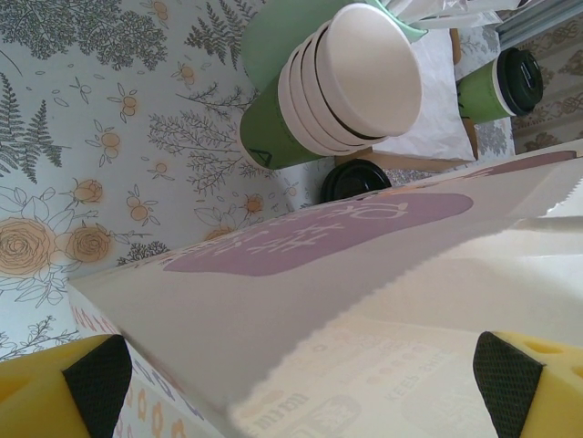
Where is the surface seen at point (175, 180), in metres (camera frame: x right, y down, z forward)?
(-0.102, -0.034, 0.304)

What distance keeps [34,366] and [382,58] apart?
257 mm

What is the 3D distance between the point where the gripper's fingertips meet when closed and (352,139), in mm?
173

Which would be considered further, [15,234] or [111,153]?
[111,153]

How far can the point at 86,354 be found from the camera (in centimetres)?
7.9

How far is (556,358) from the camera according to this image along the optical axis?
74 millimetres

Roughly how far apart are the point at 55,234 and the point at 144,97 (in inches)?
5.13

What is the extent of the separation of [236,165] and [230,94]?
0.071 meters

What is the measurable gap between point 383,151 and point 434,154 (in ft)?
0.313

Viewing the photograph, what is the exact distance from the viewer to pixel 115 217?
0.274 m

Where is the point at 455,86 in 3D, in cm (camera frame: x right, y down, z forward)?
(22.6, -18.6, 49.3)

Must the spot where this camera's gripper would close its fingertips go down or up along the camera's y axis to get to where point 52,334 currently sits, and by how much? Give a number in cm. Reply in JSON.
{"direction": "down", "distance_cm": 4.5}

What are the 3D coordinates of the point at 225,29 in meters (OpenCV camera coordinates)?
(-0.069, -0.188, 0.349)

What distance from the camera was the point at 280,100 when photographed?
256mm

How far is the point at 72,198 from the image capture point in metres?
0.260

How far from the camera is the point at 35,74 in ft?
0.839

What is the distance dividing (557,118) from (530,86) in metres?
0.306

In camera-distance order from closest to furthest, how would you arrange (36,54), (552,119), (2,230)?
(2,230), (36,54), (552,119)

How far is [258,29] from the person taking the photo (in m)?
0.326

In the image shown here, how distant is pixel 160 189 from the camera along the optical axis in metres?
0.296

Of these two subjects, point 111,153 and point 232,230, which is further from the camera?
point 232,230

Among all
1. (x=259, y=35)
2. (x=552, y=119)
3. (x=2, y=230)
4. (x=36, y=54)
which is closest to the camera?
(x=2, y=230)

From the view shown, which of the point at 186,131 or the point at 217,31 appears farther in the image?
the point at 217,31

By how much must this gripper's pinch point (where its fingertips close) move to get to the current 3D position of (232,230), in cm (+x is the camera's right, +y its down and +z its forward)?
(-5.9, -2.4, 23.4)

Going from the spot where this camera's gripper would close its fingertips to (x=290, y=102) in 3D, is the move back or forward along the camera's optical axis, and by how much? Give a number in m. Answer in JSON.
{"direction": "forward", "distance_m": 0.152}

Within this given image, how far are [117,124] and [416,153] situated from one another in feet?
1.041

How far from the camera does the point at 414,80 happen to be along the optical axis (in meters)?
0.255
